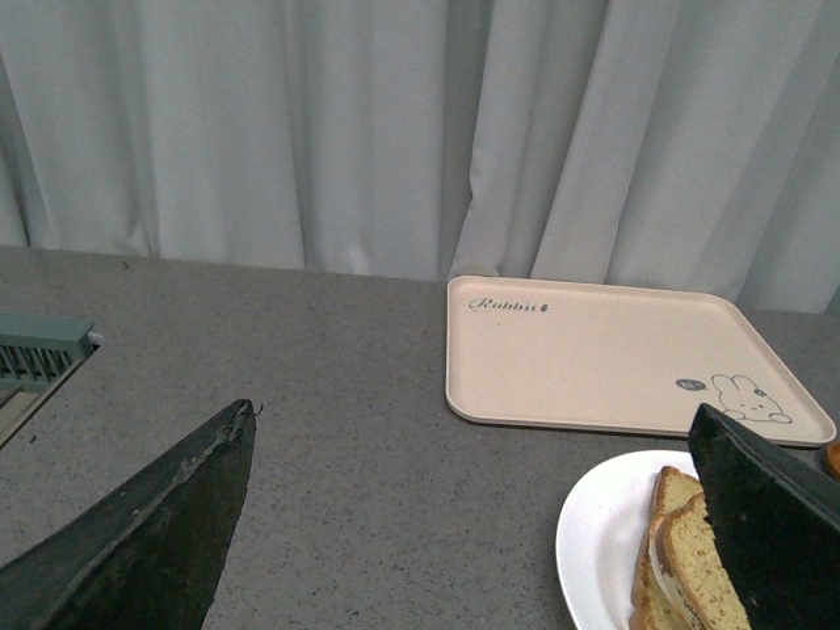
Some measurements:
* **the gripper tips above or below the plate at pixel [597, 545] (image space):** Above.
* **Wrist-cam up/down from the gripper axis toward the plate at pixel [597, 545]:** Down.
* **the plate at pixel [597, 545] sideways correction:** Right by 11.9 centimeters.
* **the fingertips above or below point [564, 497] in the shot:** Above.
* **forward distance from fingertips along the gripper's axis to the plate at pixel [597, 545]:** 16.5 centimeters.
